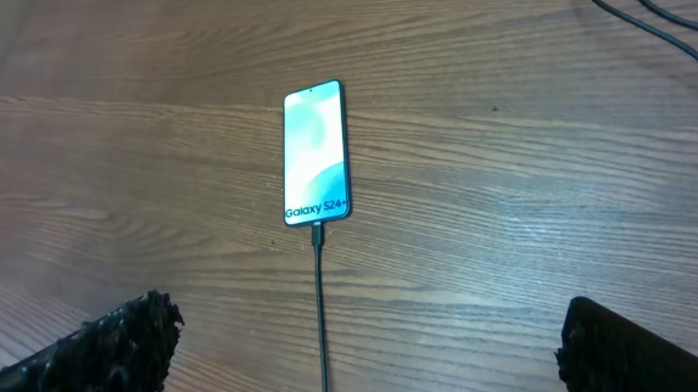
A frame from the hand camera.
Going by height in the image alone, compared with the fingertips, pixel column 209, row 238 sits higher.
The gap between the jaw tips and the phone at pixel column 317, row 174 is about 0.33 meters.
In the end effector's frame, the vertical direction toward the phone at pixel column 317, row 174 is down.
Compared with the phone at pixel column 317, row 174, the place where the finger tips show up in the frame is lower.
